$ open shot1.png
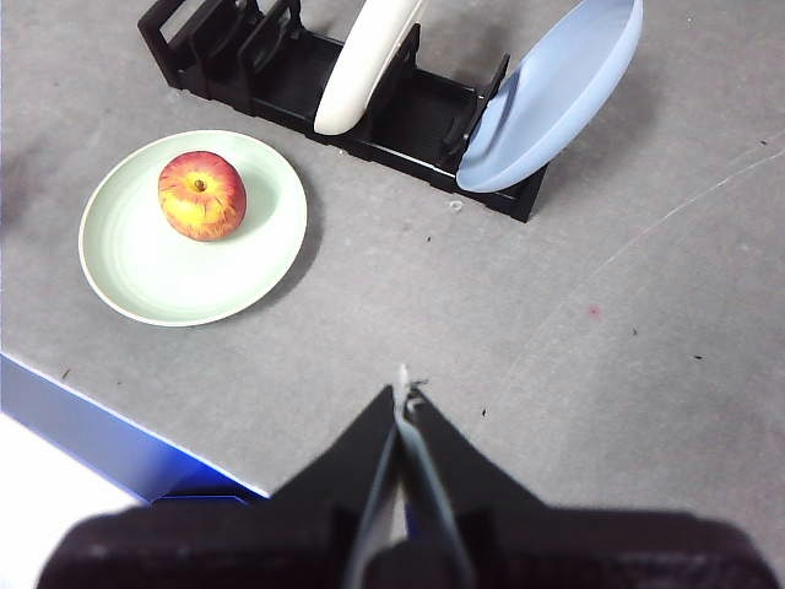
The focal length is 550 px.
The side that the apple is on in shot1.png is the left.
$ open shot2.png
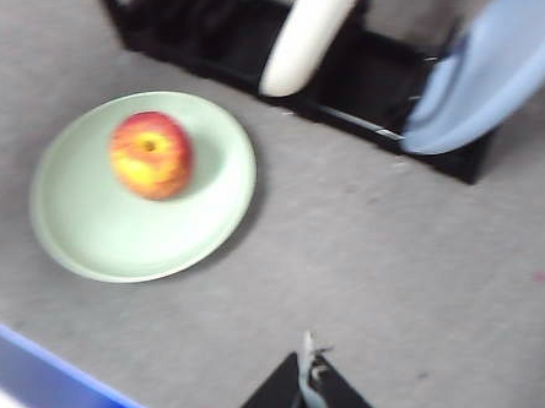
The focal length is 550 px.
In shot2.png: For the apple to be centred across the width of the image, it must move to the right.
